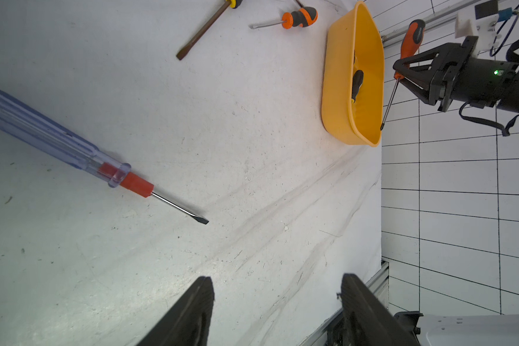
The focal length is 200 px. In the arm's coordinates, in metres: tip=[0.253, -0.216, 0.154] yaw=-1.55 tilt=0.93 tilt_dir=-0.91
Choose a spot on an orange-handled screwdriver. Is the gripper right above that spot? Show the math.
Orange-handled screwdriver: pixel (302, 17)
Where the gripper would land: (164, 230)
Error right in the picture ~ 0.186 m
Error up in the picture ~ 0.279 m
Picture right, in the arm's axes = (cos(yaw), sin(yaw)) = (cos(-1.55), sin(-1.55)) = (0.021, -1.000)
Picture up, in the arm's axes = (-sin(yaw), cos(yaw)) = (1.000, 0.021)
Move = error right * picture right + error up * picture up = 0.186 * (0.021, -1.000) + 0.279 * (1.000, 0.021) = (0.283, -0.180) m
Target = tip + move = (0.253, -0.216) + (0.283, -0.180) = (0.536, -0.396) m
Length of the move = sqrt(0.283**2 + (-0.180)**2) = 0.335 m
Lined up (within 0.02 m)? 0.335 >= 0.02, so no
